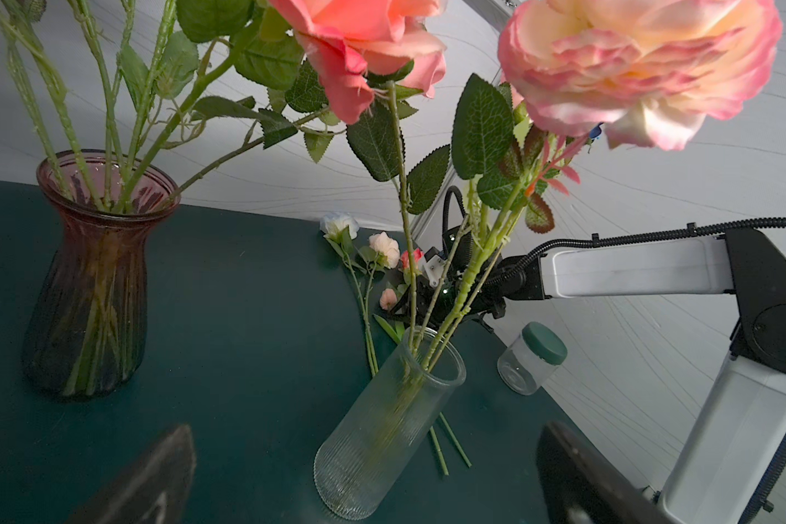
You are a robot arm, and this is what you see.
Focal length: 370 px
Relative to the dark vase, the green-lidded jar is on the right in the image.
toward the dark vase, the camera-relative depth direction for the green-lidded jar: closer
